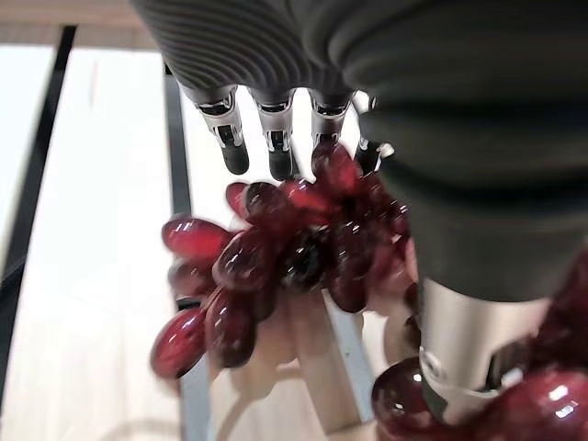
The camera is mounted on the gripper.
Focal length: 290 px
Query: From where the camera stands, is the point at (54, 411) or the point at (327, 120) closer?
(A) the point at (327, 120)
(B) the point at (54, 411)
Result: B
Query: Can you tell how far the point at (199, 44) is from the camera?
(A) 7.0 centimeters
(B) 3.6 centimeters
Result: A
Query: Order the point at (150, 28) and the point at (258, 385) by distance to the camera: which is closest?
(A) the point at (258, 385)
(B) the point at (150, 28)
Result: B
Query: Camera distance of the point at (346, 398)?
(A) 12.2 centimeters
(B) 5.8 centimeters
Result: A
Query: How far is the point at (121, 270) from me, looking through this camera?
(A) 6.6 centimeters
(B) 13.6 centimeters
(C) 3.2 centimeters
(D) 1.5 centimeters
Result: B
